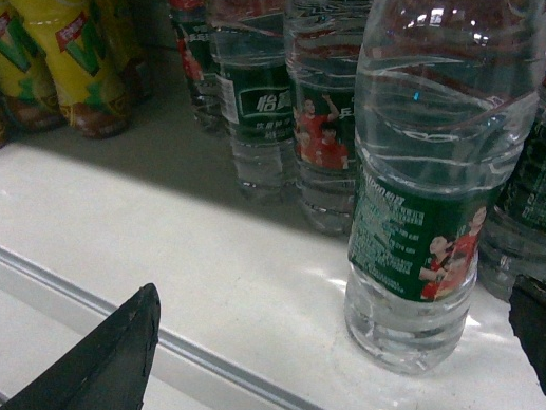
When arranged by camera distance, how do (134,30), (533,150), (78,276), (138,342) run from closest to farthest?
(138,342) → (533,150) → (78,276) → (134,30)

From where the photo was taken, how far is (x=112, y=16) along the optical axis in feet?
1.364

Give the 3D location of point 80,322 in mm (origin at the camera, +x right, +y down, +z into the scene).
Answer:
(-129, 79, 290)

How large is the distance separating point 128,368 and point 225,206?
261mm

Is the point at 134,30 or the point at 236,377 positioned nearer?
the point at 236,377

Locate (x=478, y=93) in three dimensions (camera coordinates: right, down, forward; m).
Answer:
(0.061, -0.033, 0.121)

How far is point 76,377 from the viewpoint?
0.072 m

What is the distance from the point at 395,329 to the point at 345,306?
0.136 ft

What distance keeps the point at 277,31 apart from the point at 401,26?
0.450 ft

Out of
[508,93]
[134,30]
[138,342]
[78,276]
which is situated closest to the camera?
[138,342]

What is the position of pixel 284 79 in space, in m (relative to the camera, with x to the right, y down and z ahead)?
(0.008, -0.079, 0.266)

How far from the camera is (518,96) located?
12.3cm

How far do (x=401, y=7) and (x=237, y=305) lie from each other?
19.7cm

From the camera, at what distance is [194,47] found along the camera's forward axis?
0.361m

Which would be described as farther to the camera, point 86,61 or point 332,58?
point 86,61

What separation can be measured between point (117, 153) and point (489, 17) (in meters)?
0.372

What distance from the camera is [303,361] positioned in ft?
0.763

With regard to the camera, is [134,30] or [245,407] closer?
[245,407]

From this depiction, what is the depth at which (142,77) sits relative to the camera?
0.472 m

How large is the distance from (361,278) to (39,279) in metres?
0.241

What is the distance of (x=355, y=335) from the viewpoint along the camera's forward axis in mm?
232

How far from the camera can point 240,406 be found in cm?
23.7

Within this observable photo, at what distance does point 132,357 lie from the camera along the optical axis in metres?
0.087
